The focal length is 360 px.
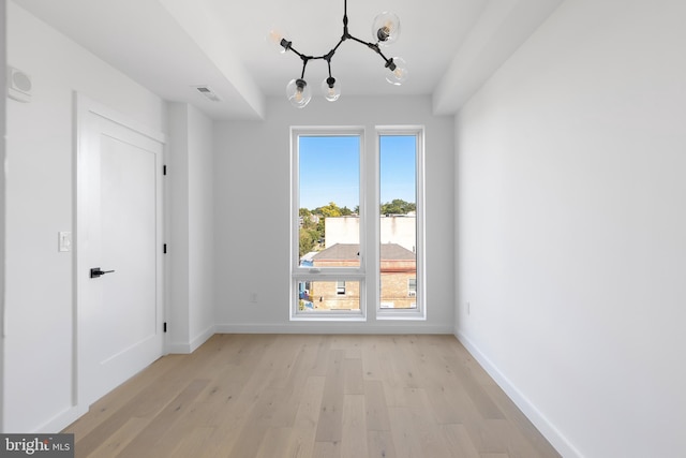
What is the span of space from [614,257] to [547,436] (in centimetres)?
119

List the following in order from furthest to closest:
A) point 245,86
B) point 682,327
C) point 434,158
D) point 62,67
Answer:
point 434,158 → point 245,86 → point 62,67 → point 682,327

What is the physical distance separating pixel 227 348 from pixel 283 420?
1.58m

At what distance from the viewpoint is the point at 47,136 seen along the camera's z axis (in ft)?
6.97

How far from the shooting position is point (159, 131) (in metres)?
3.32

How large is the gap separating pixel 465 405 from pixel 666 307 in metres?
1.51

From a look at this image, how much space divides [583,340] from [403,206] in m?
2.69

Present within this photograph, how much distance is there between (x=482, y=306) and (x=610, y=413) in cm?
160

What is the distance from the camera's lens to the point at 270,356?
3.41 metres

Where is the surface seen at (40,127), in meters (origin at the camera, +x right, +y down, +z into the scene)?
(-1.76, -0.59, 2.07)

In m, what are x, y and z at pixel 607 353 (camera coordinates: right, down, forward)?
(1.19, 0.56, 1.61)

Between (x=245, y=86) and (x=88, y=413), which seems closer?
(x=88, y=413)

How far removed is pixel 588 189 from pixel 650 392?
90 cm

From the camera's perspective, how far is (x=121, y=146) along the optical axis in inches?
112

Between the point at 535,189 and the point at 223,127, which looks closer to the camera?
the point at 535,189

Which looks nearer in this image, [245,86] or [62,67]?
[62,67]

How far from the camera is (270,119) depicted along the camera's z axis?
4.12 meters

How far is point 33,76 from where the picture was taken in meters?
2.04

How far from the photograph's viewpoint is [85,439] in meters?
2.10

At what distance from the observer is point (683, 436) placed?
1254mm

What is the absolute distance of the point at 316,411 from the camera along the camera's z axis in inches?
94.6

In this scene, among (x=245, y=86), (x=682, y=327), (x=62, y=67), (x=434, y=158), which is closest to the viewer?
(x=682, y=327)

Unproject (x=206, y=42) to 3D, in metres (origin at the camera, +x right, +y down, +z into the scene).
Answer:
(-0.95, -1.29, 2.48)
